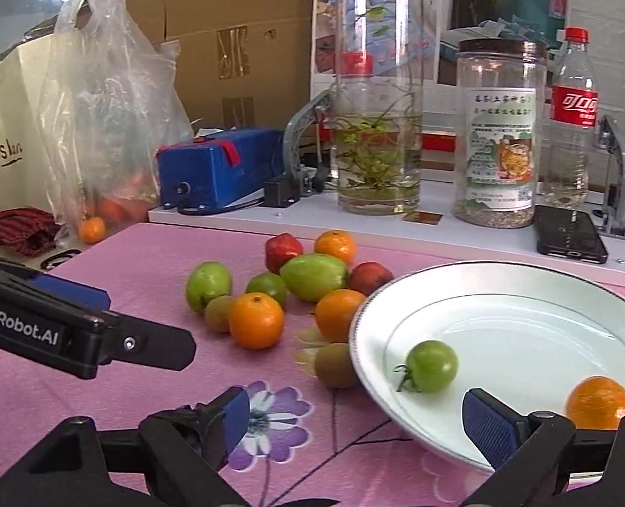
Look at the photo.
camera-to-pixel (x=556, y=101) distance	432 millimeters
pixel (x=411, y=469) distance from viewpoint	174 millimeters
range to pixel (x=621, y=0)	432 millimeters
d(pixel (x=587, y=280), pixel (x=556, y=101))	286 millimeters
